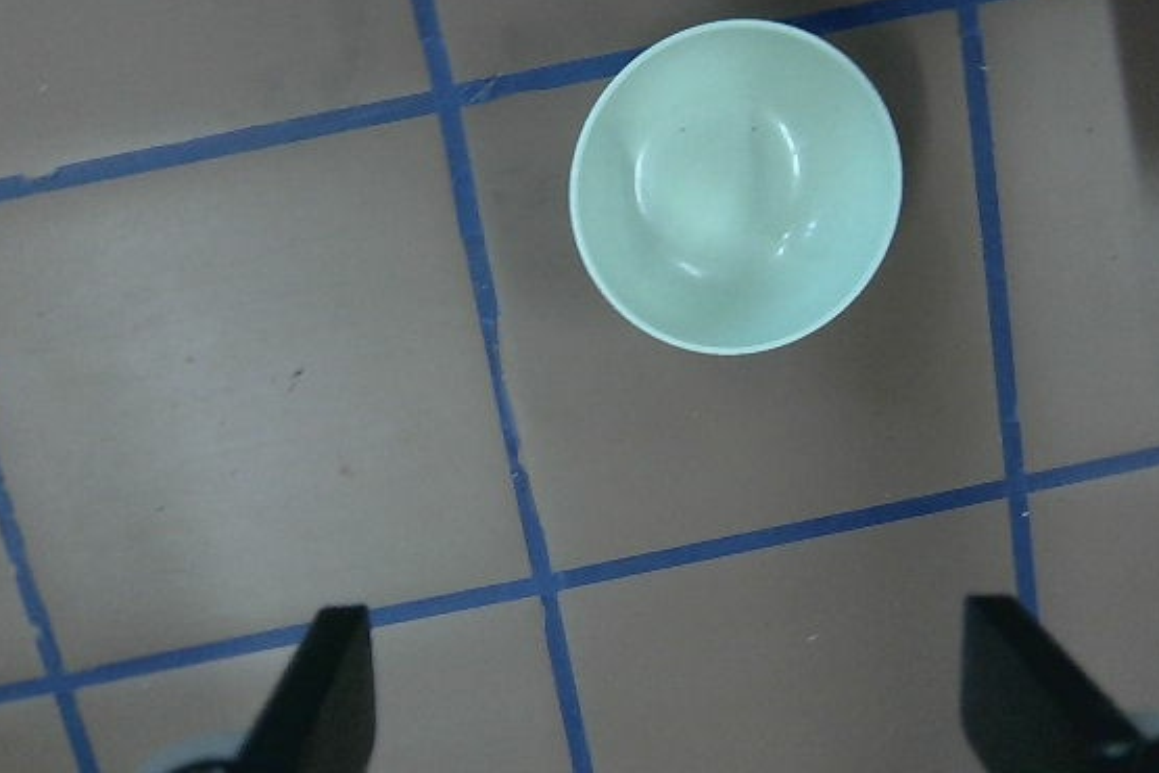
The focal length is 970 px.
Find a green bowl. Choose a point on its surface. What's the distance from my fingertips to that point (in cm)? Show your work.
Where the fingertips would meet: at (660, 621), depth ≈ 16.0 cm
Green bowl: at (736, 168), depth ≈ 44.4 cm
Ahead = object depth - fingertip depth = 44.4 - 16.0 = 28.4 cm
Right of the fingertips ≈ 5.5 cm
Down from the fingertips ≈ -10.5 cm
Distance = √(ahead² + right² + down²) = √(28.4² + 5.5² + (-10.5)²) = 30.8 cm
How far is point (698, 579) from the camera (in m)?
0.487
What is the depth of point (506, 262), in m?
0.452
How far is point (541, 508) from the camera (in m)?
0.476
